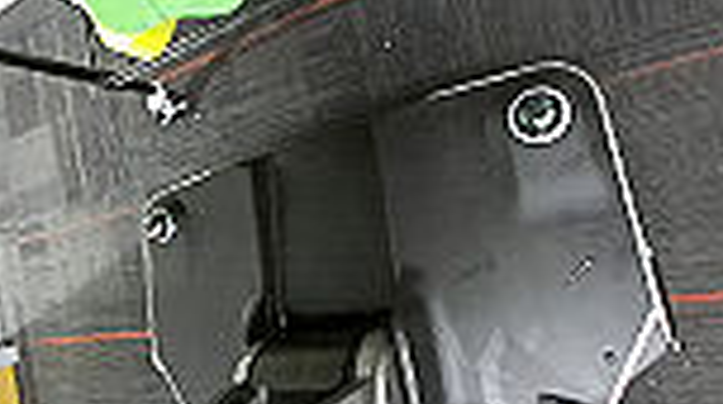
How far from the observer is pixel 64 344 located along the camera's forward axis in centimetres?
116.7

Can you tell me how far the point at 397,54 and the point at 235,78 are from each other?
1.189 ft

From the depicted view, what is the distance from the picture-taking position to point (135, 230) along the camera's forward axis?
1.030 m

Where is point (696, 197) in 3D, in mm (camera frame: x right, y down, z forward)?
(462, -6, 600)

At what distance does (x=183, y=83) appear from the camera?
0.945m

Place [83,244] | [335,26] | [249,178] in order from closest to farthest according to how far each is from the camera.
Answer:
[249,178] < [335,26] < [83,244]

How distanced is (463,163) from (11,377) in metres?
1.587

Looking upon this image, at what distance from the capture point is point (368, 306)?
0.499 meters

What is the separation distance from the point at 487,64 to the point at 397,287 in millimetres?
431

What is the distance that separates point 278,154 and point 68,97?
885 millimetres

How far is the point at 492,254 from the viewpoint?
425 millimetres

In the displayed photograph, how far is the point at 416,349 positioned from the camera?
1.409 feet

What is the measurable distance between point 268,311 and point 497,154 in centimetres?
33.9

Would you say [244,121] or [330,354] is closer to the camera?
[330,354]

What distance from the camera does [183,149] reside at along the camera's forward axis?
95.4 centimetres

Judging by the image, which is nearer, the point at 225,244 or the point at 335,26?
the point at 225,244

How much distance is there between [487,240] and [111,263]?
1.030 meters

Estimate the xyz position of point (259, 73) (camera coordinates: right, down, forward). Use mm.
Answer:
(-215, -269, 865)

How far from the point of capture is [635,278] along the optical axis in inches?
14.84

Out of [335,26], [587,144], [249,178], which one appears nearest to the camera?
[587,144]

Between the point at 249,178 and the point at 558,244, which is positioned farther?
the point at 249,178

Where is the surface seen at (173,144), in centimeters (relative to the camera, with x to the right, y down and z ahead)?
(-44.8, -13.6, 96.6)

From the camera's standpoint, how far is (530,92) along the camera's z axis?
418 millimetres
